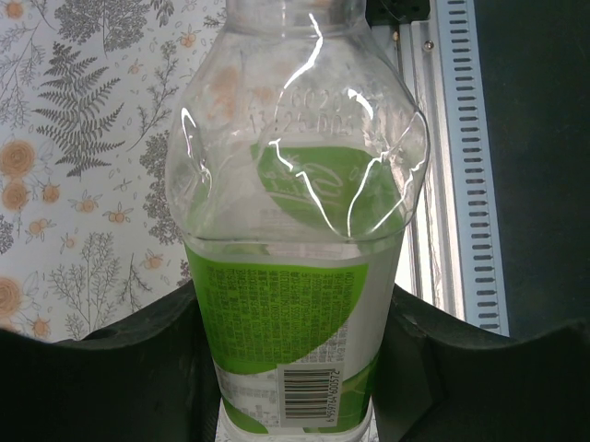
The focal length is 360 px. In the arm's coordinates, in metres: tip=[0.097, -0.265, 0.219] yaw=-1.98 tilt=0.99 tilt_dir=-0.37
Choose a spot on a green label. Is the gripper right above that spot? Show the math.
Green label: at (269, 313)
Where the gripper would land: (294, 267)
Error right in the picture ~ -0.001 m
Error up in the picture ~ -0.009 m
Picture right, in the arm's axes = (cos(yaw), sin(yaw)) = (cos(-1.98), sin(-1.98)) = (-0.398, -0.917)
Picture up, in the arm's axes = (-sin(yaw), cos(yaw)) = (0.917, -0.398)
Move = error right * picture right + error up * picture up = -0.001 * (-0.398, -0.917) + (-0.009) * (0.917, -0.398) = (-0.008, 0.004) m
Goal = tip + move = (0.097, -0.265) + (-0.008, 0.004) = (0.089, -0.261) m
Length of the move = sqrt((-0.008)**2 + 0.004**2) = 0.009 m
Lined up (within 0.02 m)? 0.009 < 0.02, so yes
